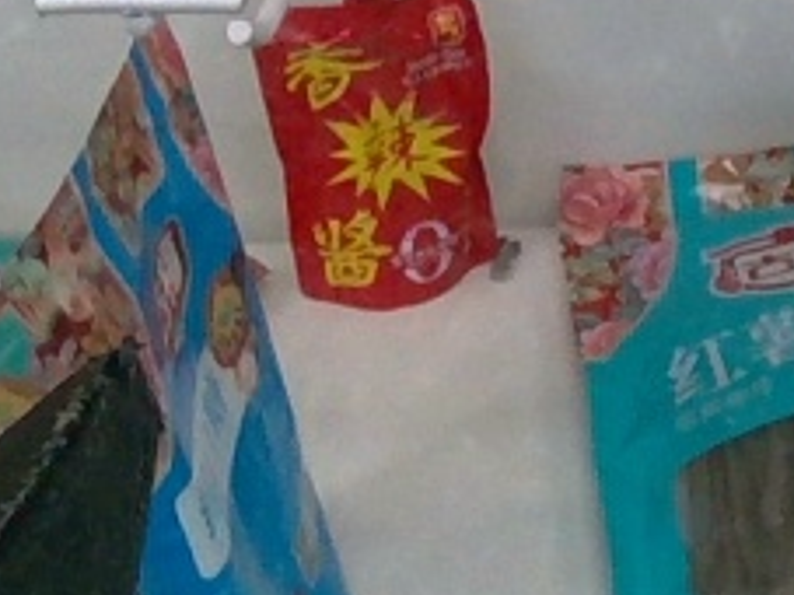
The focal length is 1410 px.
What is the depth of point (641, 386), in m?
0.57
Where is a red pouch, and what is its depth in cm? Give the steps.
Pixel: (376, 78)
Opposite edges: (275, 141), (488, 100)
Apparent size = √((488 - 275)² + (141 - 100)²) = 217 px
Real size ≈ 9.3 cm
Distance = focal length · real size / apparent size = 1410 · 9.3 / 217 = 60.4 cm
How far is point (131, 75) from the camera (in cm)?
38.4
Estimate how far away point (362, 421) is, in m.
0.58
